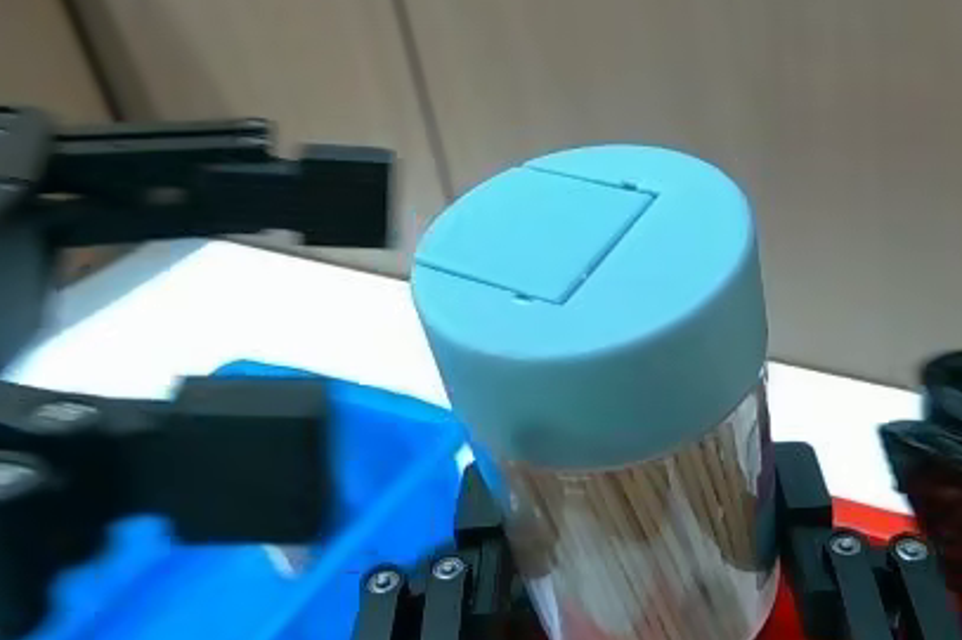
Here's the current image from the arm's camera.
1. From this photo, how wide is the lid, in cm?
approximately 4.1 cm
